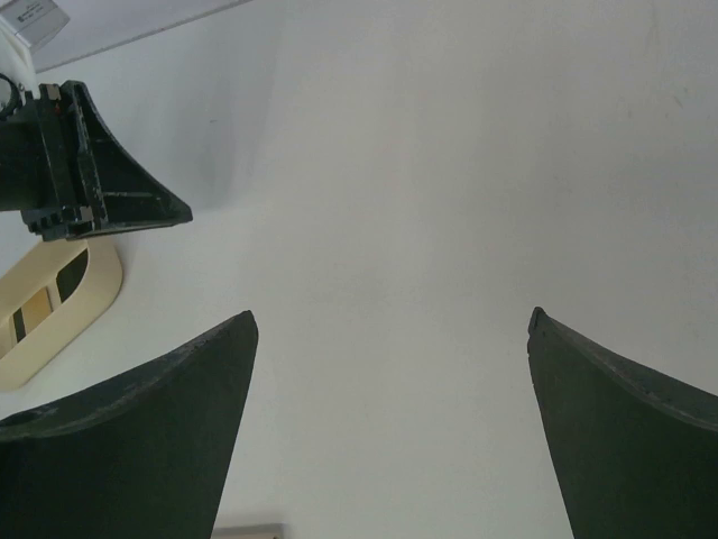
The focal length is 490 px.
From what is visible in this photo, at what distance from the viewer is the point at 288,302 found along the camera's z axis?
402 millimetres

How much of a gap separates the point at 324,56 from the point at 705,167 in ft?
1.179

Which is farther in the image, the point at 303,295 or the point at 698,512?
the point at 303,295

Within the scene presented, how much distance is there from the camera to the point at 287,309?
40.0 centimetres

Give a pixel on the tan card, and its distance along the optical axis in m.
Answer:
[37,301], 0.548 m

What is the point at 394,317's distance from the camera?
1.161 ft

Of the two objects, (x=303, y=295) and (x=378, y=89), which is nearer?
(x=303, y=295)

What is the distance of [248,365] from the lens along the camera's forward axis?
0.145 m

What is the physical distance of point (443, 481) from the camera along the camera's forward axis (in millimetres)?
298

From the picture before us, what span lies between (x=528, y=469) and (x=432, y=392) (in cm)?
7.6

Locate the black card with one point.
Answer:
[73, 275]

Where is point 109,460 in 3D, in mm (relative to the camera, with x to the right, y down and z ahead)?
(-38, 29, 76)

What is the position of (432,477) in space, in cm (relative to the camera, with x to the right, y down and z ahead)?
(4.7, 13.1, 30.2)

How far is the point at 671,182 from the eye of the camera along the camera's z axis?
0.982 feet

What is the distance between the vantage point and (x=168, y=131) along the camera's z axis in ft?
1.853

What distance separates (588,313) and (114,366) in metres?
0.411

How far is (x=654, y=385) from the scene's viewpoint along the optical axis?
87 millimetres

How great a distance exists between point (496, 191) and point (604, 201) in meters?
0.075

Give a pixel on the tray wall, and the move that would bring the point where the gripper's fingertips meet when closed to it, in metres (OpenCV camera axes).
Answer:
(110, 290), offset (-0.250, 0.003, 0.338)

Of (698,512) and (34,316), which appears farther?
(34,316)
